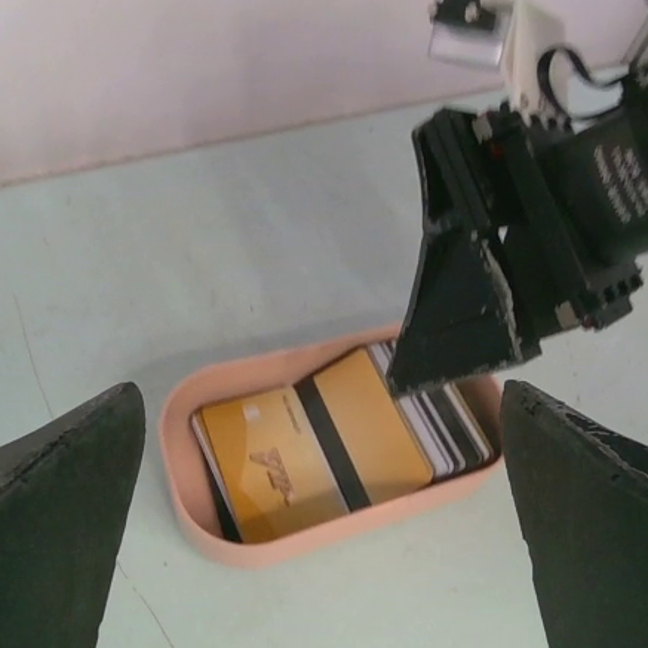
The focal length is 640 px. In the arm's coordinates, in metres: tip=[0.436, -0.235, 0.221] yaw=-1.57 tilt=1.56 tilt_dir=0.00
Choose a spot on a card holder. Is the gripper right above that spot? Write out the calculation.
Card holder: pixel (239, 377)
Spot straight below the gripper: (251, 624)
Gap right in the image: about -0.018 m
Gap up in the image: about 0.121 m
Image right, in the arm's axes = (cos(yaw), sin(yaw)) = (cos(-1.57), sin(-1.57)) = (0.001, -1.000)
Image up, in the arm's axes = (-sin(yaw), cos(yaw)) = (1.000, 0.001)
Move = gap right * image right + gap up * image up = -0.018 * (0.001, -1.000) + 0.121 * (1.000, 0.001) = (0.121, 0.018) m
New position = tip + move = (0.436, -0.235) + (0.121, 0.018) = (0.557, -0.217) m
Distance to move = sqrt(0.121^2 + 0.018^2) = 0.122 m
Lined up (within 0.02 m)? 0.122 >= 0.02, so no
